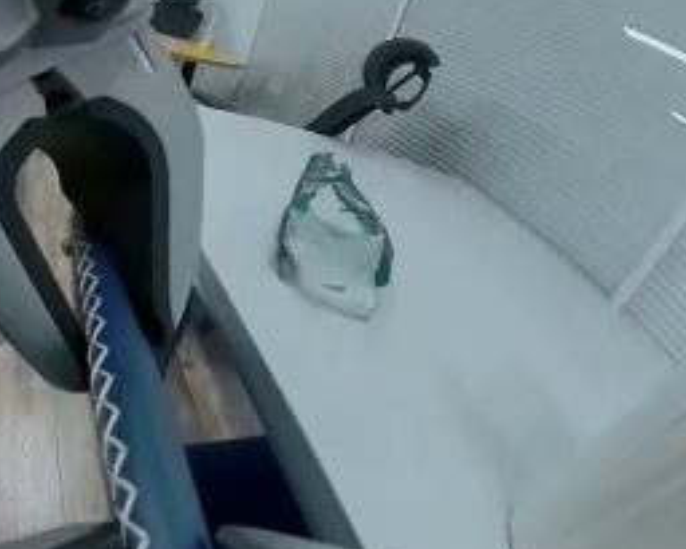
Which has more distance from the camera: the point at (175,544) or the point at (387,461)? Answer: I think the point at (387,461).
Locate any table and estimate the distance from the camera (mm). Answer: (470,365), 348mm
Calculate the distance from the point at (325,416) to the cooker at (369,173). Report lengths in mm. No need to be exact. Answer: This photo doesn't show any cooker.
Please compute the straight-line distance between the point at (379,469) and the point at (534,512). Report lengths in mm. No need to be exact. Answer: About 93mm, straight-line.
